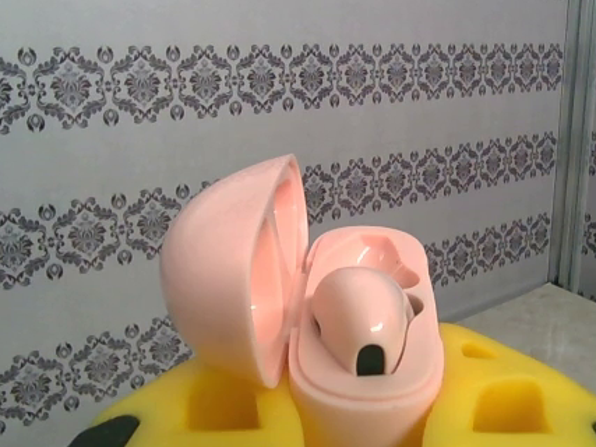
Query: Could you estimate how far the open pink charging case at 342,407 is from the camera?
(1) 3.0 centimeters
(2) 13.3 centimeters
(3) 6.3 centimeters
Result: (3)
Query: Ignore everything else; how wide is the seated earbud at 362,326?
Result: 1.4 centimeters
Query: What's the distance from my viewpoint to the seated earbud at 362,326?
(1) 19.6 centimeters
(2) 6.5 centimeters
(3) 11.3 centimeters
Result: (2)
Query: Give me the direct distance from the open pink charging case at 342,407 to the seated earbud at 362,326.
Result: 0.9 centimeters
